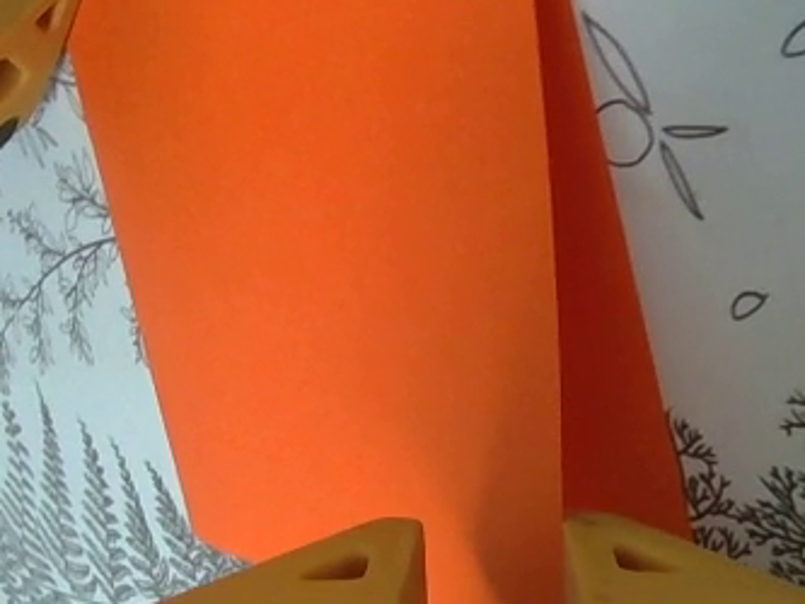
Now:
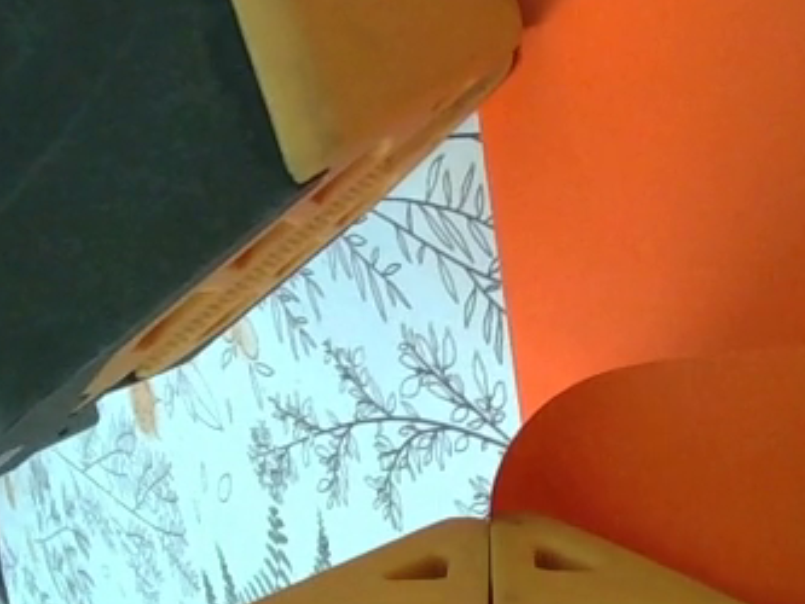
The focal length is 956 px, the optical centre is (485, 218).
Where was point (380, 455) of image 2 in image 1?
[65, 297]
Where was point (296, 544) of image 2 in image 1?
[27, 428]
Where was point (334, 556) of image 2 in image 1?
[56, 424]
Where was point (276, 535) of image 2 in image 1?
[12, 427]
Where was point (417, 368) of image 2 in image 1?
[72, 199]
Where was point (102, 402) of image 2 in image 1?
out of view
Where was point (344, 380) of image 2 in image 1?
[28, 241]
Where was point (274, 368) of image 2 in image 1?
out of view
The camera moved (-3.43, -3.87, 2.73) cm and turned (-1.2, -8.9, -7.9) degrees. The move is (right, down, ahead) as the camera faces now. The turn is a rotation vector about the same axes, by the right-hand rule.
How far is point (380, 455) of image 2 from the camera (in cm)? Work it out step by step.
Match in image 1: (65, 297)
Lens distortion: small
With the camera's turn undone = (65, 297) rotated by (1.2, 8.9, 7.9) degrees = (227, 228)
Parallax in y = 228 - 455 = -227 px
Pixels from centre = 228 - 218 = 10 px
Depth = (focal length * move down - pixels from centre * move ahead) / parallax = (956 * (-3.87) - 10 * 2.73) / (-227) = (-3699.72 - 27.3) / (-227) = -3727.02 / (-227) = 16.4 cm
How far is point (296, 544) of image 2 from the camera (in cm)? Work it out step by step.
Match in image 1: (27, 428)
Lens distortion: small
With the camera's turn undone = (27, 428) rotated by (1.2, 8.9, 7.9) degrees = (178, 344)
Parallax in y = 344 - 544 = -200 px
Pixels from centre = 344 - 218 = 126 px
Depth = (focal length * move down - pixels from centre * move ahead) / parallax = (956 * (-3.87) - 126 * 2.73) / (-200) = (-3699.72 - 343.98) / (-200) = -4043.7 / (-200) = 20.2 cm
